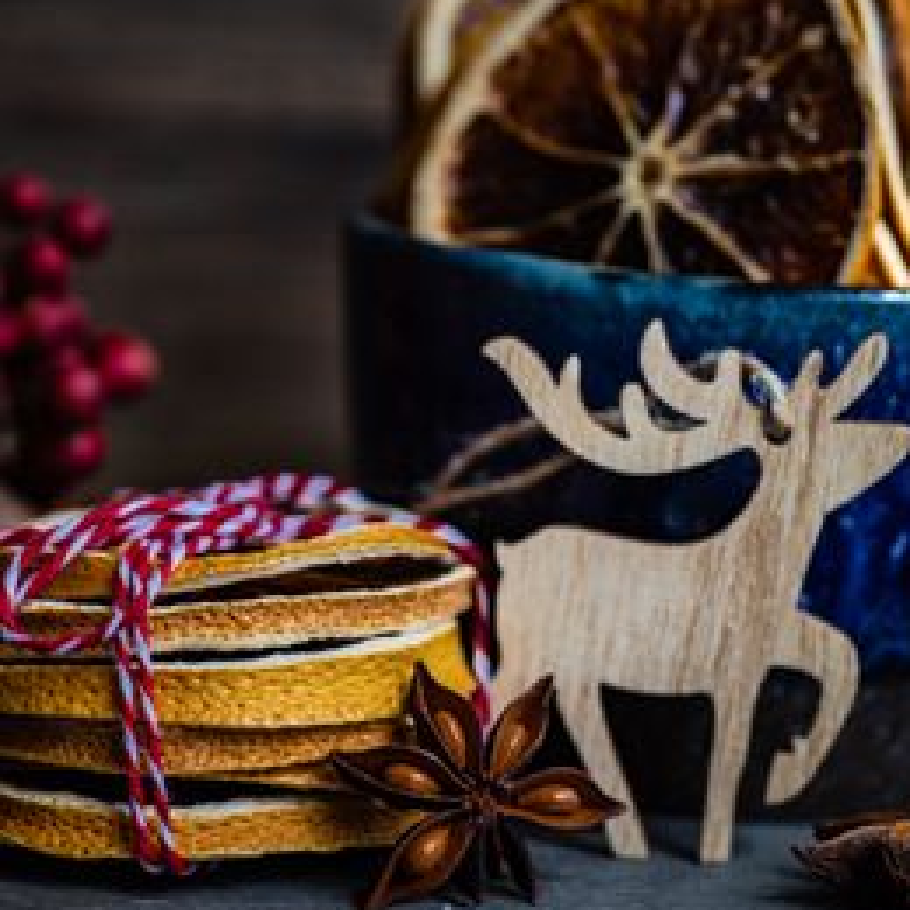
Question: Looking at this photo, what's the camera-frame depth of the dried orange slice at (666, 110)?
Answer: Looks like 16 in.

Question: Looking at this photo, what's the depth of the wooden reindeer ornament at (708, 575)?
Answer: Looks like 15 in.

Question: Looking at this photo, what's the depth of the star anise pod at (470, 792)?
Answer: Looks like 15 in.

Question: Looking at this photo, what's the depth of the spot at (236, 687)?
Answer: Looks like 14 in.

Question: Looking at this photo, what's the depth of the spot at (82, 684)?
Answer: Looks like 14 in.

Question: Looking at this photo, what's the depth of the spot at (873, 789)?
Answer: Looks like 16 in.

